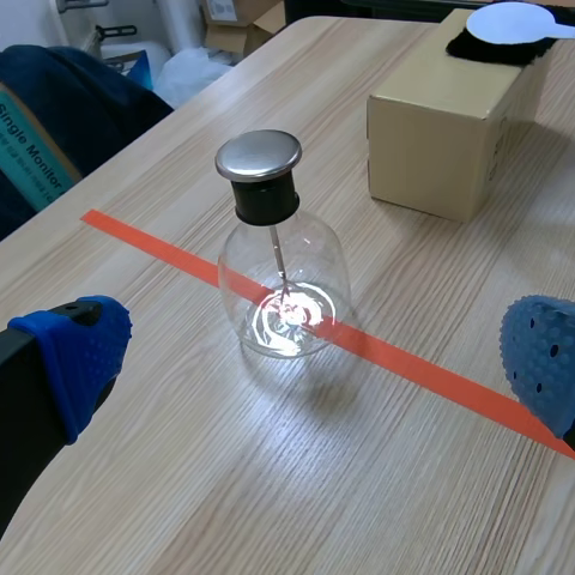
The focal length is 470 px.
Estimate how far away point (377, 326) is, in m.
0.360
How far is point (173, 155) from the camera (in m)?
0.573
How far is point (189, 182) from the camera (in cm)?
52.9
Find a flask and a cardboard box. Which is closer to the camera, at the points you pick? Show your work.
Flask: pixel (284, 282), depth: about 31.1 cm
Cardboard box: pixel (449, 119), depth: about 35.1 cm
Depths: 31.1 < 35.1
Closer to the camera: flask
